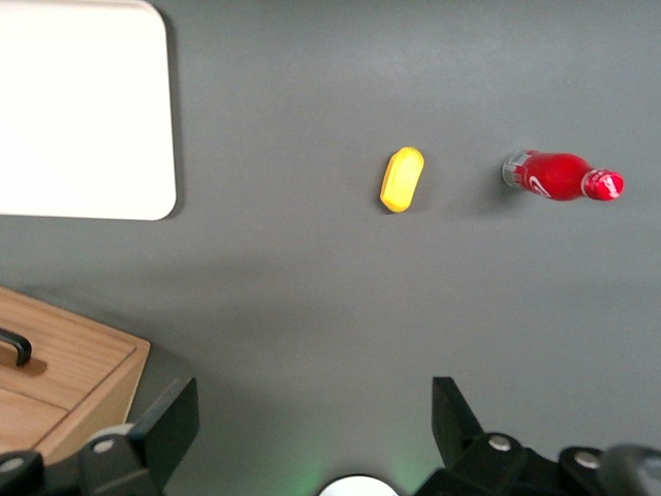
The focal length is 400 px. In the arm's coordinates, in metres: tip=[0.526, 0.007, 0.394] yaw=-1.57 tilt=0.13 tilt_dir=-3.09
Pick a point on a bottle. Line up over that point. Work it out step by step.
Bottle: at (559, 176)
Where the gripper would land: (326, 212)
Error right in the picture: about 0.244 m
Error up in the picture: about 0.053 m
Picture right, in the arm's axes = (cos(yaw), sin(yaw)) = (cos(-1.57), sin(-1.57)) = (0.001, -1.000)
Picture up, in the arm's axes = (-sin(yaw), cos(yaw)) = (1.000, 0.001)
Move = error right * picture right + error up * picture up = 0.244 * (0.001, -1.000) + 0.053 * (1.000, 0.001) = (0.053, -0.244) m
Goal = tip + move = (0.526, 0.007) + (0.053, -0.244) = (0.579, -0.237) m
Length of the move = sqrt(0.053^2 + (-0.244)^2) = 0.250 m
Lined up before moving (within 0.02 m)? 0.250 >= 0.02, so no
